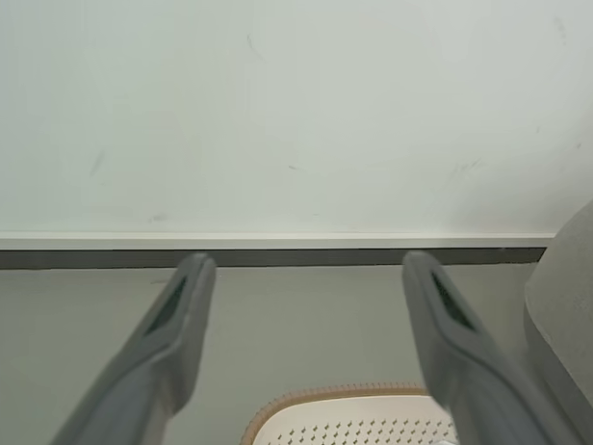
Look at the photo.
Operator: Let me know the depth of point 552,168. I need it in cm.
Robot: 81.8 centimetres.
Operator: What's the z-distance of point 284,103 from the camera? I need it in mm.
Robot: 669 millimetres.
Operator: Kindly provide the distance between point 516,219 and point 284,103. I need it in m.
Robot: 0.502 metres.
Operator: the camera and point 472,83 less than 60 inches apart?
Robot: Yep.
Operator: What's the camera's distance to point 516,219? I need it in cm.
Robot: 87.6 centimetres.
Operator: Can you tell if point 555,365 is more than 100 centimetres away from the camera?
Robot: Nope.
